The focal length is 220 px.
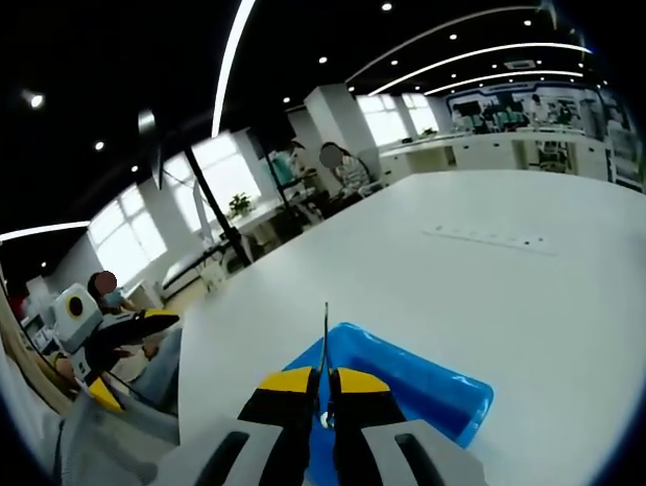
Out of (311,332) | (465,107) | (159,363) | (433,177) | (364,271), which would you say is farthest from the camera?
(465,107)

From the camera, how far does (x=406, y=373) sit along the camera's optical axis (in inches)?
6.09

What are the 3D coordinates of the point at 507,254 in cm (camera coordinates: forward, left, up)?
(25.8, -29.2, -1.0)

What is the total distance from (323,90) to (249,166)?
203.8cm

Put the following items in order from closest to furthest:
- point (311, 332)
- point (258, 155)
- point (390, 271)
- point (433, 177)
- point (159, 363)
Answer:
point (311, 332) < point (390, 271) < point (159, 363) < point (433, 177) < point (258, 155)

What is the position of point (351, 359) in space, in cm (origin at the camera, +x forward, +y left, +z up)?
(21.5, -3.1, -12.6)

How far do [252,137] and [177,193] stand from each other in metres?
2.680

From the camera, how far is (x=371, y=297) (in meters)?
0.320

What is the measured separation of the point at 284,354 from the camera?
0.899ft

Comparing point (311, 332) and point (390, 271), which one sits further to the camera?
point (390, 271)

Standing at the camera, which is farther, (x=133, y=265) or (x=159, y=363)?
(x=133, y=265)

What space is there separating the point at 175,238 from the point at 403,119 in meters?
6.275

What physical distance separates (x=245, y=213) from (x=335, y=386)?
2.999 meters

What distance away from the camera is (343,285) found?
379 mm

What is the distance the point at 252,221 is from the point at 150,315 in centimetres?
192.1

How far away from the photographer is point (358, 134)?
145.32 inches

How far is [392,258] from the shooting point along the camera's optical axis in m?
0.398

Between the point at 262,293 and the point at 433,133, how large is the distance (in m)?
5.604

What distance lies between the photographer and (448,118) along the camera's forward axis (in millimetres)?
5611

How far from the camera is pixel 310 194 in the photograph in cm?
219.2

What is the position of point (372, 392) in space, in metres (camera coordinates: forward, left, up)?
(0.072, -0.020, -0.060)

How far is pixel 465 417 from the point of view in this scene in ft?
0.344

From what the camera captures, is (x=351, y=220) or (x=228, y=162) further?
(x=228, y=162)
